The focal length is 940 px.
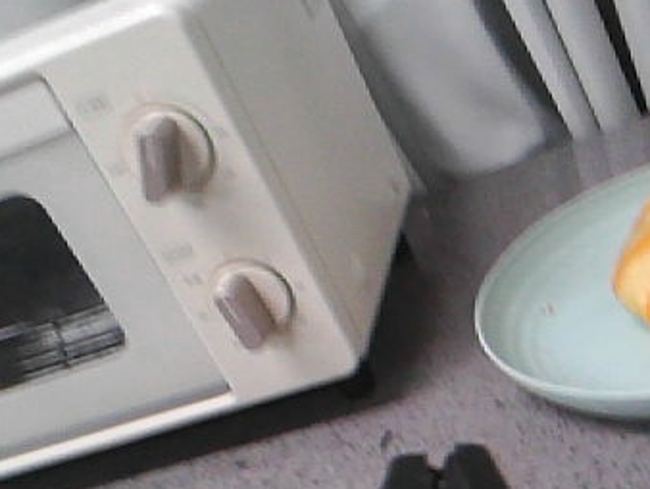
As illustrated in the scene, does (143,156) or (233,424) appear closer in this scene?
(143,156)

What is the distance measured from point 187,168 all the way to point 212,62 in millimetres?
44

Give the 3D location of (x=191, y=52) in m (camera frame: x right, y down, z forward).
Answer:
(-0.050, -0.073, 0.372)

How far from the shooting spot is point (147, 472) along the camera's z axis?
48.7 cm

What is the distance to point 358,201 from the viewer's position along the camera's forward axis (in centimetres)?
48.6

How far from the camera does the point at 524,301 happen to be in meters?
0.45

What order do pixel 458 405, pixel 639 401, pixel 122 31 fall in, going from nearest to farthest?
pixel 639 401
pixel 122 31
pixel 458 405

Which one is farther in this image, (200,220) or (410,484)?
(200,220)

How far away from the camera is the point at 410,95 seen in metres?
0.68

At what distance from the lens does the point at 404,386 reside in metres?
0.45

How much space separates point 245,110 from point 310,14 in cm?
13.4

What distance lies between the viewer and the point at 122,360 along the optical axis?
0.46 metres

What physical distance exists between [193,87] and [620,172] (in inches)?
11.39

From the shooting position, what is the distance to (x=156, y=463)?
490mm

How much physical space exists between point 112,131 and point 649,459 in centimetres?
24.4

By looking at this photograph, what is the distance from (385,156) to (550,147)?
173 mm

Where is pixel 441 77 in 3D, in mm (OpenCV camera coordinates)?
(82, -118, 666)

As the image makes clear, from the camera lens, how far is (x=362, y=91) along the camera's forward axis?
0.55m

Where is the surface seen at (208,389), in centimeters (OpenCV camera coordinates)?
(-5.4, 6.8, 44.8)

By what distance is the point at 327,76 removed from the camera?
50.2cm

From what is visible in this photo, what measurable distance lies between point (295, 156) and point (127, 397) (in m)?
0.14

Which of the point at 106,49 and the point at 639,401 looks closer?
the point at 639,401

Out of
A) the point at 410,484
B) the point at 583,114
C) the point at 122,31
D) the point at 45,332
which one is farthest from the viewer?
the point at 583,114
